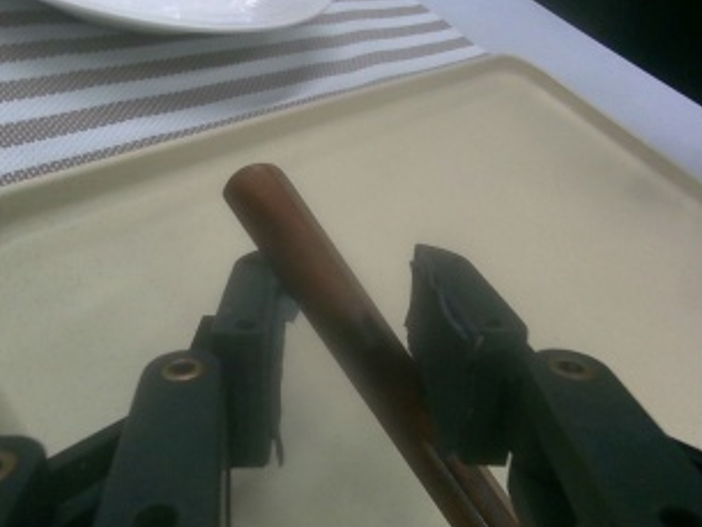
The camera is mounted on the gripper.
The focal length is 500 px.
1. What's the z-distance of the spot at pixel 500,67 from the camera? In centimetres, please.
35.1 cm
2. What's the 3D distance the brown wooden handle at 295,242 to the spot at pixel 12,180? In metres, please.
0.116 m
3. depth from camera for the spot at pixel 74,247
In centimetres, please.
13.8 cm
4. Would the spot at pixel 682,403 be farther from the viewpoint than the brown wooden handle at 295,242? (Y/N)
Y
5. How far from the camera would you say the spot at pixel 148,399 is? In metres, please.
0.062 m
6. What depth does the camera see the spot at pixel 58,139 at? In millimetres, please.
164 mm
